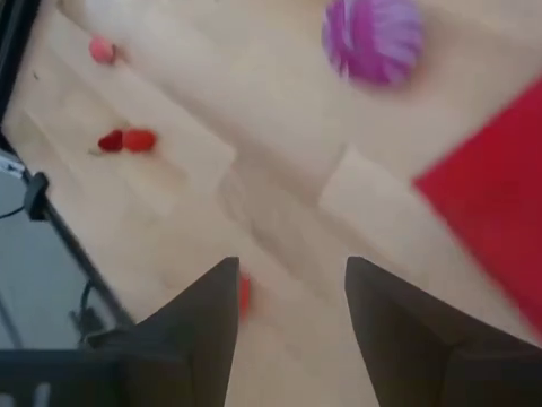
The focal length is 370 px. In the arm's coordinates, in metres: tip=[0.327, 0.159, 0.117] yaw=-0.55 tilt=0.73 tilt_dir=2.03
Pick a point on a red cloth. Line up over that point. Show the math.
Red cloth: pixel (526, 191)
Going straight down, the gripper lands at: (416, 240)
Offset right in the image ≈ 0.053 m
Offset up in the image ≈ 0.027 m
Image right, in the arm's axes = (cos(yaw), sin(yaw)) = (cos(-0.55), sin(-0.55)) = (0.853, -0.523)
Image up, in the arm's axes = (-sin(yaw), cos(yaw)) = (0.523, 0.853)
Move = offset right × image right + offset up × image up = 0.053 × (0.853, -0.523) + 0.027 × (0.523, 0.853) = (0.059, -0.005) m
New position = tip + move = (0.327, 0.159) + (0.059, -0.005) = (0.386, 0.154) m
Length of the move = √(0.059² + (-0.005)²) = 0.059 m
Lined up to begin with (within 0.02 m)? 0.059 ≥ 0.02, so no
